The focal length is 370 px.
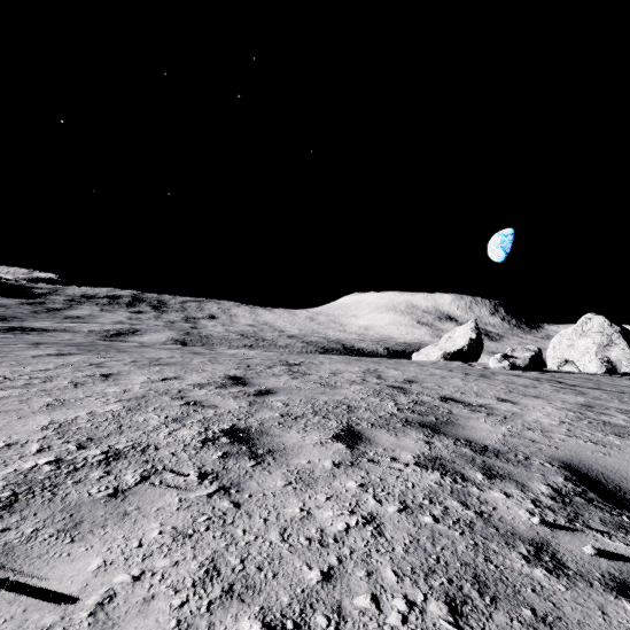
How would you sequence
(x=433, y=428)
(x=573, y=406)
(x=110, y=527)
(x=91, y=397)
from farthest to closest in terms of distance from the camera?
(x=573, y=406), (x=91, y=397), (x=433, y=428), (x=110, y=527)

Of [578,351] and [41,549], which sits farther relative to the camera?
[578,351]

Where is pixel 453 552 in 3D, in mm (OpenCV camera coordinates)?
(657, 1129, 1682)

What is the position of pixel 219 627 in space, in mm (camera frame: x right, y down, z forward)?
(-324, 1073, 1228)

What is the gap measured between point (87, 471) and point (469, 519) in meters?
2.39

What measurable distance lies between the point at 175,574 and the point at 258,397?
11.7 ft

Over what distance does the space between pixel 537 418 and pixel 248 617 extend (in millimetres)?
4924

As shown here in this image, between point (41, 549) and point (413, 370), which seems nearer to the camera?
point (41, 549)

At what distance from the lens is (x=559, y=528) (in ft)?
6.46

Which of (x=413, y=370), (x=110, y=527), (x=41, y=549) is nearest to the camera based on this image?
(x=41, y=549)

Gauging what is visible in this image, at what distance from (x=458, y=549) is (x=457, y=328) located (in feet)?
135

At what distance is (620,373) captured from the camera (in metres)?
28.8

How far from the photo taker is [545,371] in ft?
59.4

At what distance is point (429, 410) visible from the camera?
16.5ft

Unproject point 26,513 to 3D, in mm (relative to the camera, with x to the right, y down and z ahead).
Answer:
(-1473, 1028, 1881)

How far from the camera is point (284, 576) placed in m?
1.48

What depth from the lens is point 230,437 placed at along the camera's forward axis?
10.4ft

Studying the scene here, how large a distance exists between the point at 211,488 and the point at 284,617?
1089 mm

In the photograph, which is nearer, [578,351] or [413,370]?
[413,370]

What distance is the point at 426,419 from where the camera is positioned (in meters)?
4.45

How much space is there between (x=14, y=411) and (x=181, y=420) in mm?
1652

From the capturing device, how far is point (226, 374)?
298 inches

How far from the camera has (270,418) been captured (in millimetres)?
3938
